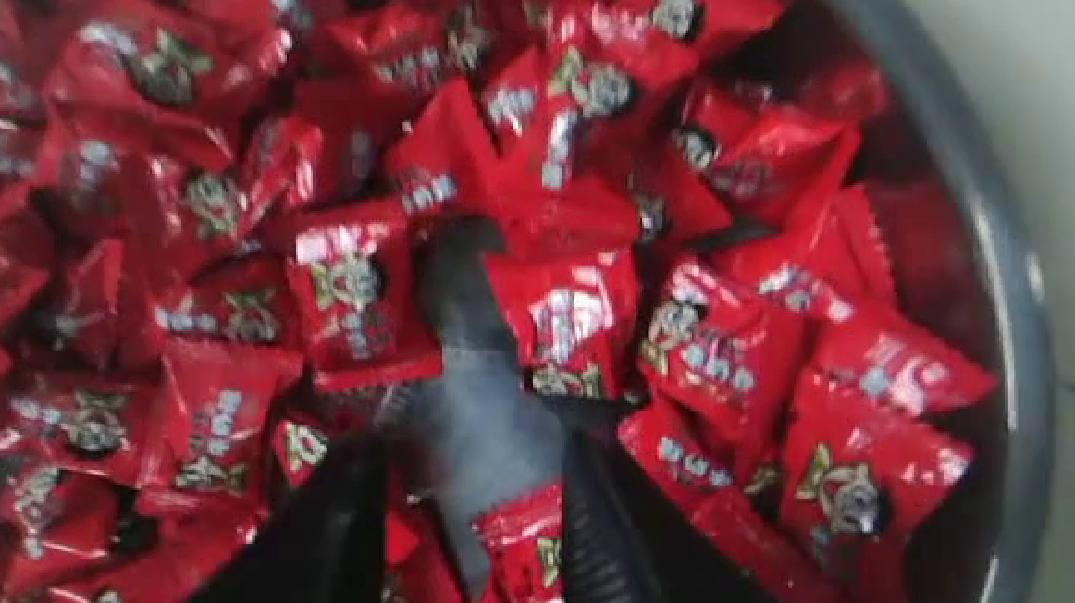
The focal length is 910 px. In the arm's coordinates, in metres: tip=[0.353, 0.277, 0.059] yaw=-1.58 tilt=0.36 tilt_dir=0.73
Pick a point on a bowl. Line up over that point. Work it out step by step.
Bowl: at (966, 265)
Going straight down, the gripper lands at: (546, 390)
Gap right in the picture ≈ 0.069 m
Gap up in the picture ≈ 0.031 m
Picture right, in the arm's axes = (cos(yaw), sin(yaw)) = (cos(-1.58), sin(-1.58)) = (-0.009, -1.000)
Picture up, in the arm's axes = (-sin(yaw), cos(yaw)) = (1.000, -0.009)
Move = gap right * picture right + gap up * picture up = 0.069 * (-0.009, -1.000) + 0.031 * (1.000, -0.009) = (0.030, -0.069) m
New position = tip + move = (0.353, 0.277) + (0.030, -0.069) = (0.383, 0.208) m
Distance to move = sqrt(0.030^2 + (-0.069)^2) = 0.075 m
Already lined up (within 0.02 m)? 0.075 >= 0.02, so no
